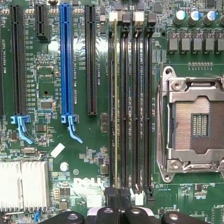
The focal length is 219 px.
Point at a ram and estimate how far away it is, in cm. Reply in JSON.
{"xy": [116, 101], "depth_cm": 16.6}
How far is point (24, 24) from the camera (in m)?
0.186
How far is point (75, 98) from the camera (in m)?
0.192
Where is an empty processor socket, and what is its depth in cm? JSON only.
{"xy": [200, 123], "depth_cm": 19.4}
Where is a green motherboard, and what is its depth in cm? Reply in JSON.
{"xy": [45, 74], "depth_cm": 19.0}
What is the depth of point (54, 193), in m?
0.198
